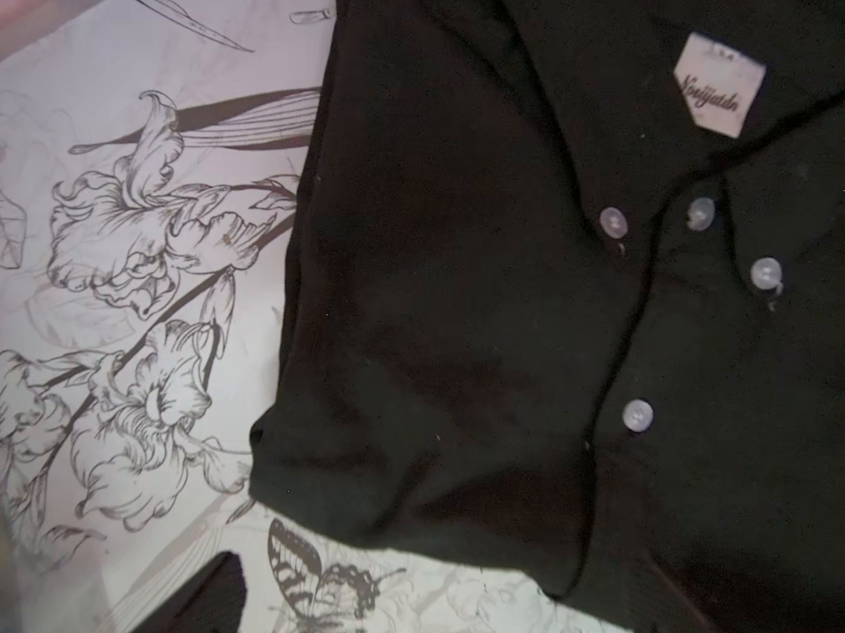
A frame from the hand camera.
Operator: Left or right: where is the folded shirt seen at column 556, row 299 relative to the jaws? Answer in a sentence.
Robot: With respect to the fingers, the folded shirt seen at column 556, row 299 is located on the right.
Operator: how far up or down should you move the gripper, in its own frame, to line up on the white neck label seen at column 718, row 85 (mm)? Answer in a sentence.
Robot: In the gripper's frame, the vertical correction needed to align with the white neck label seen at column 718, row 85 is 100 millimetres up.
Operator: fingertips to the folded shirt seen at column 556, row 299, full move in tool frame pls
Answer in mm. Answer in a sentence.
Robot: In the end effector's frame, the offset from the fingertips to the folded shirt seen at column 556, row 299 is 47 millimetres right, 29 millimetres up and 91 millimetres forward.
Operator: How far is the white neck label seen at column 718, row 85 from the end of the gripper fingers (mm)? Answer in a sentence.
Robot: Distance from the claw tips to the white neck label seen at column 718, row 85 is estimated at 195 millimetres.
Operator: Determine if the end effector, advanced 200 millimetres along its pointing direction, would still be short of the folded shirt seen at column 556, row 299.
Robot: No.
